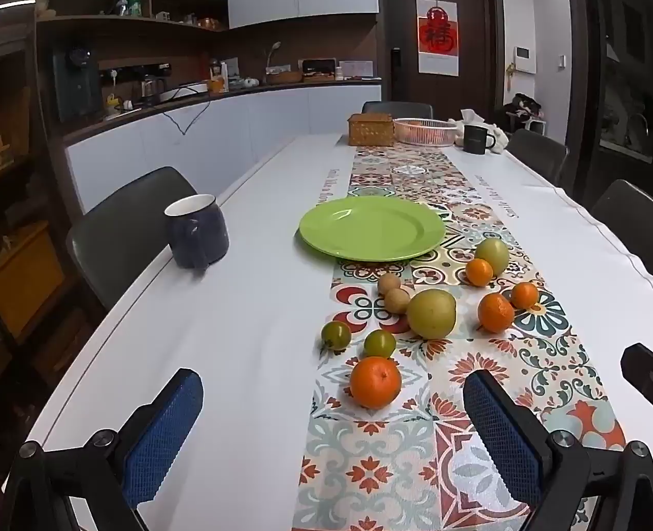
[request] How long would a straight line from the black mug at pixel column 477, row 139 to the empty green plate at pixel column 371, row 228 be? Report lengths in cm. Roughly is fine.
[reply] Approximately 75 centimeters
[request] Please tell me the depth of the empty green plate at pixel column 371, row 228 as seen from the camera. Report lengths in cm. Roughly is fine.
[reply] Approximately 50 centimeters
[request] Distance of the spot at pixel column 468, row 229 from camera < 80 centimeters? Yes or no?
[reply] Yes
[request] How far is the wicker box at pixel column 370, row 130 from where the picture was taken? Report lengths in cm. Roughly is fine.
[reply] Approximately 103 centimeters
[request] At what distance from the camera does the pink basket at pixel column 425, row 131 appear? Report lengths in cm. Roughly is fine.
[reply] Approximately 102 centimeters
